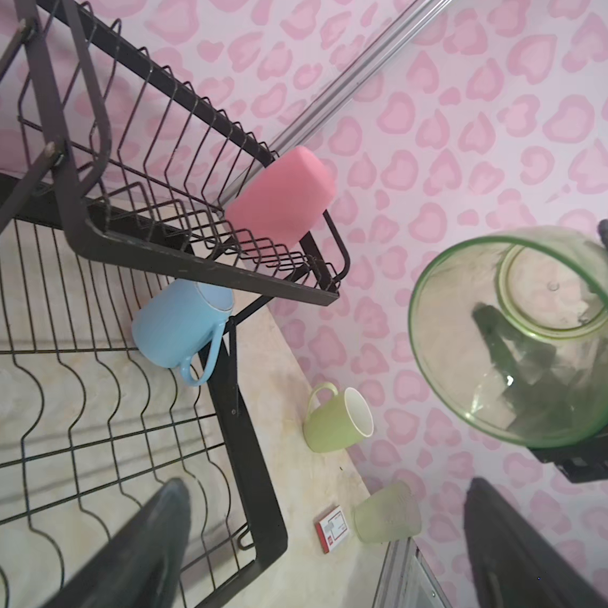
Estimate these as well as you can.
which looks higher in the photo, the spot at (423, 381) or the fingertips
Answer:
The spot at (423, 381)
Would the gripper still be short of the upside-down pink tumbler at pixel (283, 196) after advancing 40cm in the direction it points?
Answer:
No
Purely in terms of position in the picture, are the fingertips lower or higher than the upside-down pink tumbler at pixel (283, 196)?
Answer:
Lower
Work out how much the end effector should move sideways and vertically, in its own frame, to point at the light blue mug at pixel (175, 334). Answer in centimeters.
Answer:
17.0cm left, 13.4cm down
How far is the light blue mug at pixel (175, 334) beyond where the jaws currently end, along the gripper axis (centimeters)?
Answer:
28.0cm
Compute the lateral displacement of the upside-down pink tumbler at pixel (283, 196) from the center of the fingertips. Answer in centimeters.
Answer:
4.1cm left
